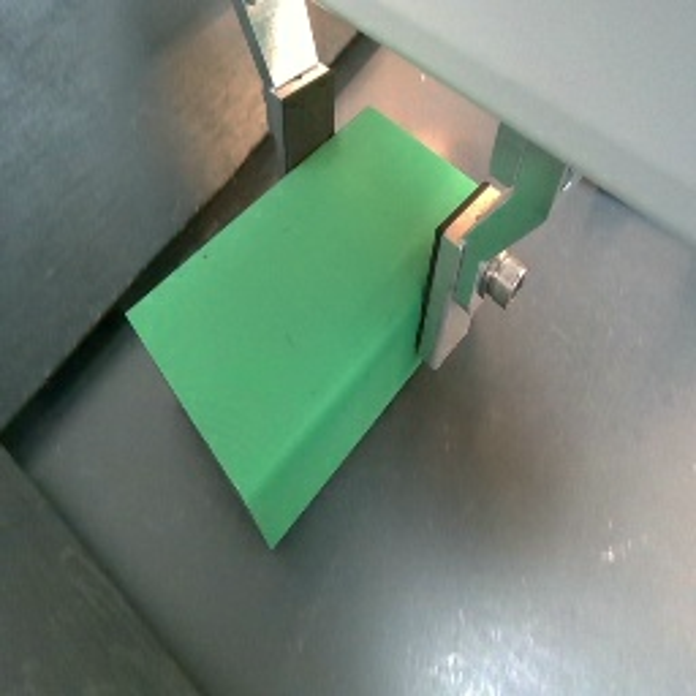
Of the surface at (430, 314) and the surface at (615, 232), the one farther from the camera is the surface at (615, 232).
Measured from the camera, the surface at (384, 371) is 0.13 m away.
In camera coordinates, the surface at (542, 561) has a depth of 0.12 m.
The depth at the surface at (460, 294) is 0.12 m.
A string stretched from the surface at (542, 561) to the surface at (615, 232) would measure 0.11 m.
